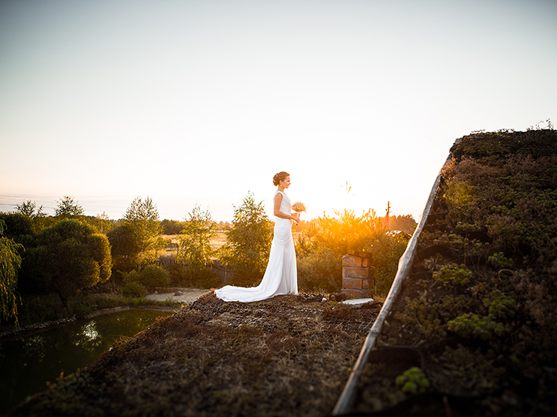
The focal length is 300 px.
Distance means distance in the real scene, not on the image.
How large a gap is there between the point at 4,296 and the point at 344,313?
6.04 meters

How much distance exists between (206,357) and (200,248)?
29.0ft

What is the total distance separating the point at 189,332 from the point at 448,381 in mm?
3023

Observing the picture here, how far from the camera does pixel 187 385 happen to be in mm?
2584

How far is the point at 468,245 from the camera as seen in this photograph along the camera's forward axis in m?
3.92

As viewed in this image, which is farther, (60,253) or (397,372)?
(60,253)

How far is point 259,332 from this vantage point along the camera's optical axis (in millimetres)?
4020

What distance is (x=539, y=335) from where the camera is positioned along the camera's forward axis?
245cm

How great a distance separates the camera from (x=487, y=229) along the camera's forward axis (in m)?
4.06

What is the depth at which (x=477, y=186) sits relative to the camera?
5.11 meters

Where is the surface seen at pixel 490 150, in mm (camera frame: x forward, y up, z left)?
(6342, 1228, -4532)

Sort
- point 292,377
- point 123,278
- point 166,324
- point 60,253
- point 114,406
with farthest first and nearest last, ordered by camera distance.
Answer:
point 123,278
point 60,253
point 166,324
point 292,377
point 114,406

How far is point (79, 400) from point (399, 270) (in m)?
3.49

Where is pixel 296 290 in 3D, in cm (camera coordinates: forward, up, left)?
(638, -177, -39)

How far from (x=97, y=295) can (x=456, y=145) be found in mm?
10536

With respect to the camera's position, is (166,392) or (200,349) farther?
(200,349)

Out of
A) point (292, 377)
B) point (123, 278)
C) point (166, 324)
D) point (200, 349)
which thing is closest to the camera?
point (292, 377)

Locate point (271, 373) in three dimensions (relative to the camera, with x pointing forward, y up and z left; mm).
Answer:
(2816, -1559, 70)

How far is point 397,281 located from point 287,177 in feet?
11.9

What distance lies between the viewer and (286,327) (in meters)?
4.22

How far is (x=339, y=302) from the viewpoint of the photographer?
5.85 metres

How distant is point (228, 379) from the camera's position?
107 inches

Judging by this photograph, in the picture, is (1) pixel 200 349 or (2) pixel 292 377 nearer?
(2) pixel 292 377
